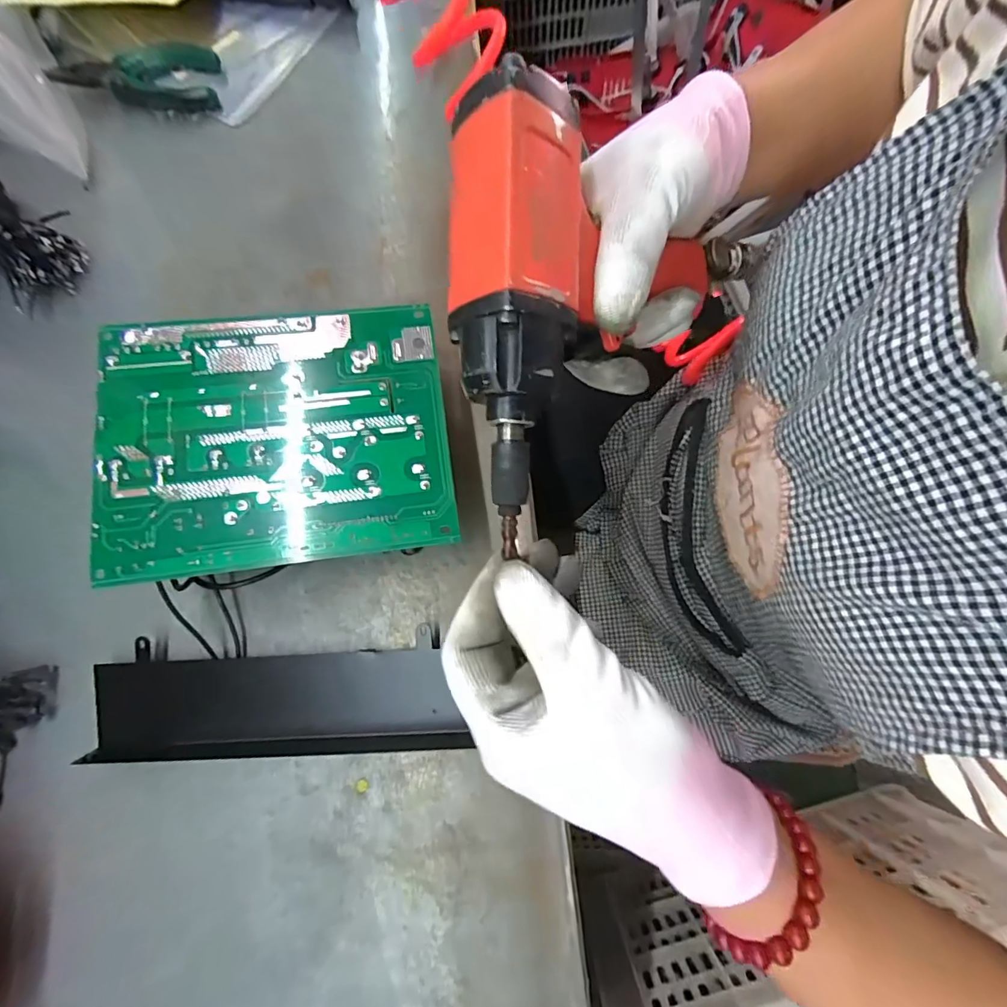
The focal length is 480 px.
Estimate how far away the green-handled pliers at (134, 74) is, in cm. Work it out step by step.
Edges: (46, 74), (222, 74)
True span across the view ≈ 15.1 cm
Span in the image = 222 - 46 = 176 px
Depth = focal length · true span / span in the image = 480 · 15.1 / 176 = 41.2 cm
